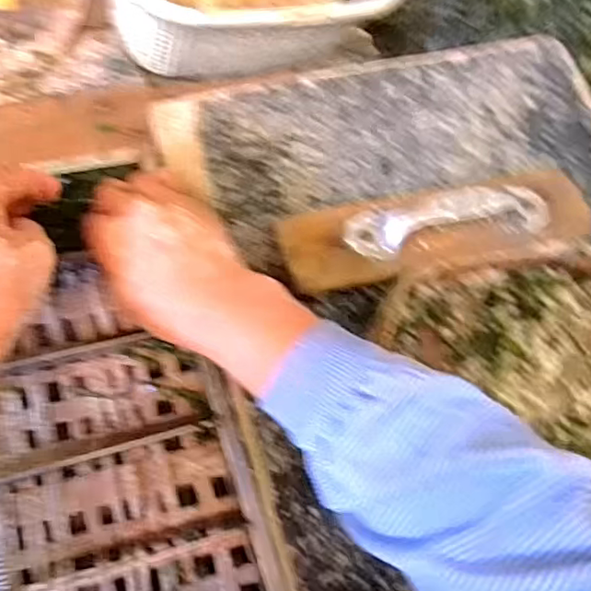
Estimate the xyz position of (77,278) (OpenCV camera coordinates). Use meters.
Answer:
(-0.149, -0.011, 0.378)

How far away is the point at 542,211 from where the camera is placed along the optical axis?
1.385 feet

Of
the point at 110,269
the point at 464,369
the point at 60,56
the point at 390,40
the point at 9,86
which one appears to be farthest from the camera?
the point at 390,40

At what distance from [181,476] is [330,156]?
0.24 meters

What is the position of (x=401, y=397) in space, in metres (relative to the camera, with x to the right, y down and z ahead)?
(0.044, 0.044, 0.255)

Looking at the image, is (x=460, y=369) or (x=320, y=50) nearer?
(x=460, y=369)

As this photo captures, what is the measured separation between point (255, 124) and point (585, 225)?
239mm

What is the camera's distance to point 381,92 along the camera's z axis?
45.0 cm

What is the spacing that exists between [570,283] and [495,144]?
117 mm

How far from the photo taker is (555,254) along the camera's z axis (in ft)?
1.34

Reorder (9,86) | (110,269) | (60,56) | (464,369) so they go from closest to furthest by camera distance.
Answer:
(110,269) < (464,369) < (9,86) < (60,56)

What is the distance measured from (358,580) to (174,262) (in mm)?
206

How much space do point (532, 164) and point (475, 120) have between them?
0.178 feet

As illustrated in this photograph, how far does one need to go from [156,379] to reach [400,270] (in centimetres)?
17.2

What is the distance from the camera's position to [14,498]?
1.049ft

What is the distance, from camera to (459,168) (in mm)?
445

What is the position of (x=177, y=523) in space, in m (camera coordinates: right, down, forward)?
(-0.073, 0.138, 0.341)

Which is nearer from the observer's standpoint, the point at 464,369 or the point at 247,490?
the point at 247,490

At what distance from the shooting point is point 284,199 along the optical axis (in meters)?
0.40

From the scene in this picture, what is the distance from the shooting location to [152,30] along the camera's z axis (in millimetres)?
448

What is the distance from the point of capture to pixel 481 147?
0.46 m

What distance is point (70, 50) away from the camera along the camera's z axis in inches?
19.91
